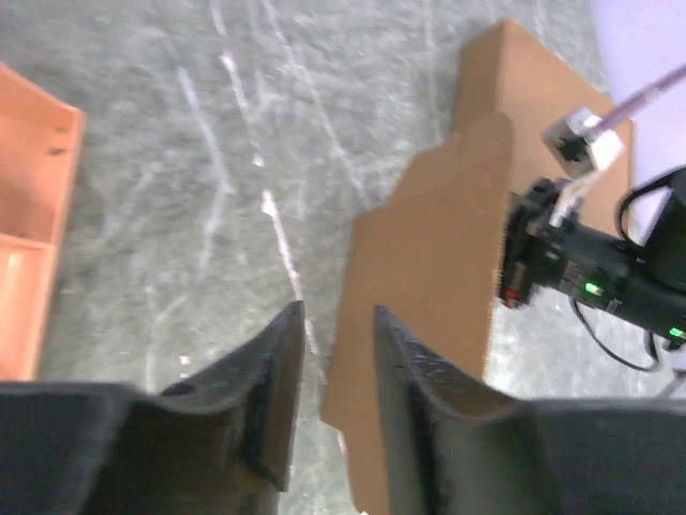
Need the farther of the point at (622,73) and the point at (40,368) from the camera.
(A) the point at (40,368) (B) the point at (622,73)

B

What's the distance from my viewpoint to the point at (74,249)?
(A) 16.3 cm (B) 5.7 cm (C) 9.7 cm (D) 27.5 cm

D

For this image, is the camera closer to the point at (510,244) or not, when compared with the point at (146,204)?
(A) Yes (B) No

B

